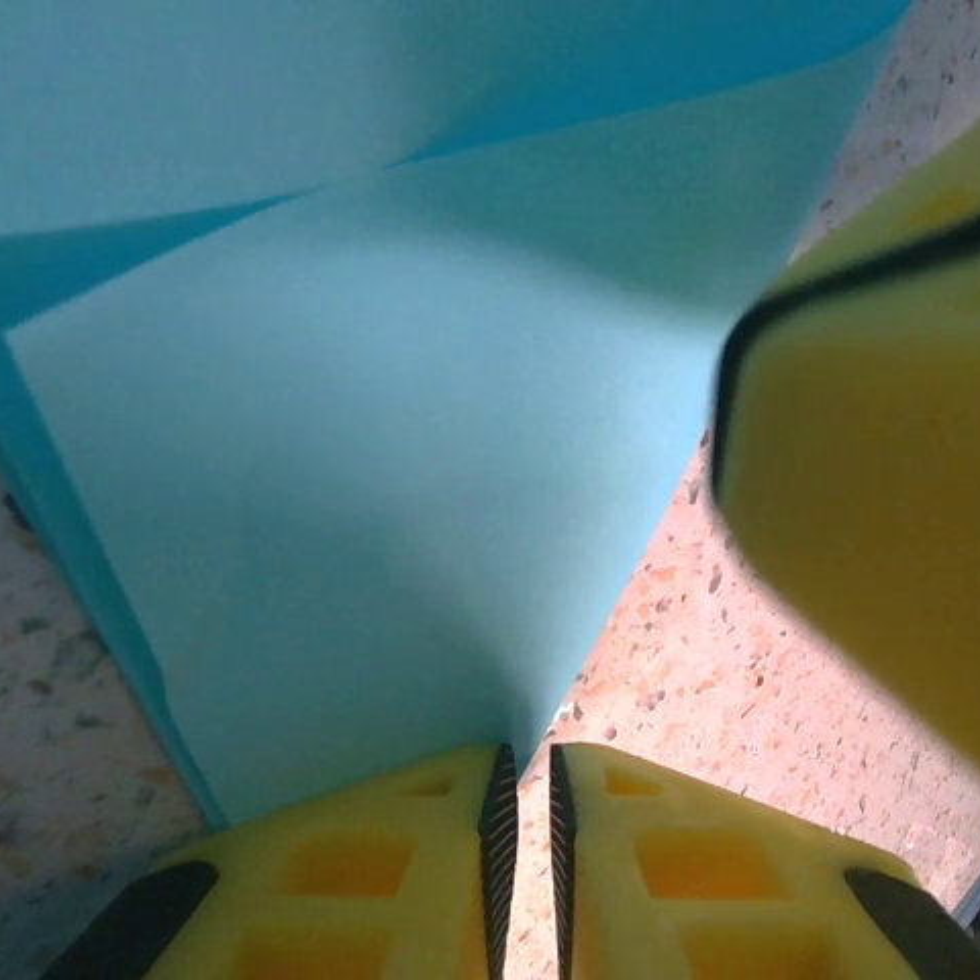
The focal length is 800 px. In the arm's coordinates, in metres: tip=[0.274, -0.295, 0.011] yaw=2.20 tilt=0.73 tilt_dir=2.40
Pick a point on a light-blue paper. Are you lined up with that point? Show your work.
Light-blue paper: pixel (337, 305)
Where the gripper would land, going straight down: (518, 773)
Error right in the picture: about -0.019 m
Error up in the picture: about 0.056 m
Picture right, in the arm's axes = (cos(yaw), sin(yaw)) = (cos(2.20), sin(2.20)) = (-0.589, 0.808)
Picture up, in the arm's axes = (-sin(yaw), cos(yaw)) = (-0.808, -0.589)
Move = error right * picture right + error up * picture up = -0.019 * (-0.589, 0.808) + 0.056 * (-0.808, -0.589) = (-0.034, -0.048) m
Goal = tip + move = (0.274, -0.295) + (-0.034, -0.048) = (0.240, -0.343) m
Length of the move = sqrt((-0.034)^2 + (-0.048)^2) = 0.059 m
Lined up (within 0.02 m)? 0.059 >= 0.02, so no
